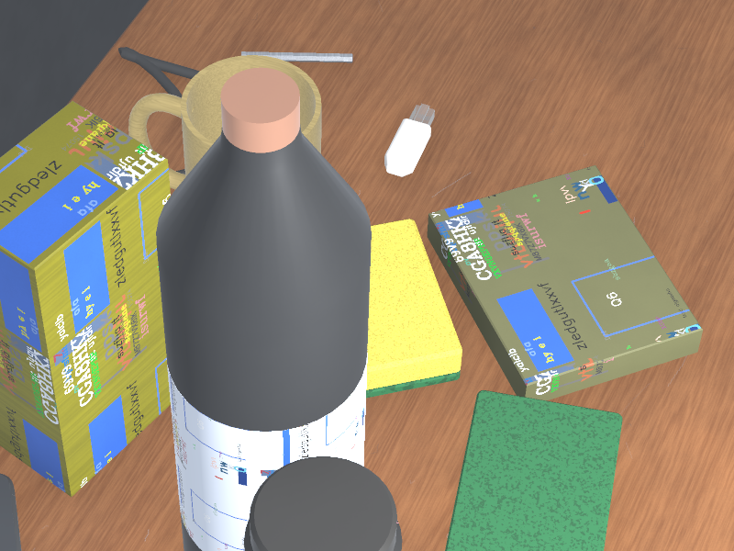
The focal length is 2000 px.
### what is distance of the bottle @ [261, 309] to the camera
Approx. 78.6 cm

### What's the range from the camera to the box @ [80, 296]?
Approx. 91.5 cm

### What's the camera depth reading for point [405, 489]?
Approx. 101.5 cm

### Give an estimate of the distance between the box @ [80, 296] and the bottle @ [261, 309].
Approx. 15.7 cm

### What is the depth value of point [390, 24]?
Approx. 123.9 cm

### Give me the direct distance from point [63, 38] to point [605, 198].
Approx. 95.8 cm

